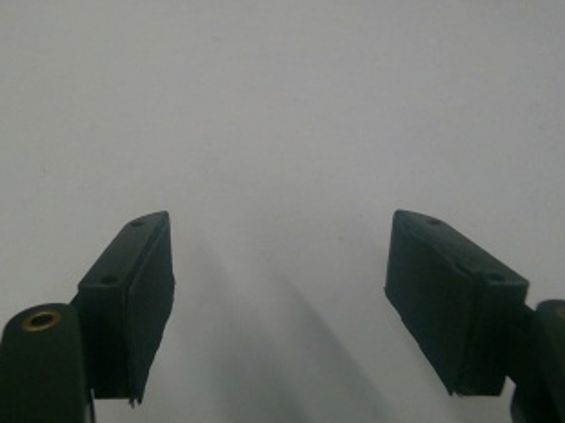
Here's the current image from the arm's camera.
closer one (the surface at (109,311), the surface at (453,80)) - The surface at (109,311)
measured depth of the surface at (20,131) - 16.7 centimeters
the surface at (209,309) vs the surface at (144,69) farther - The surface at (144,69)
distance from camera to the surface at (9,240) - 13.7 centimeters
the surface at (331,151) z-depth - 17.2 centimeters
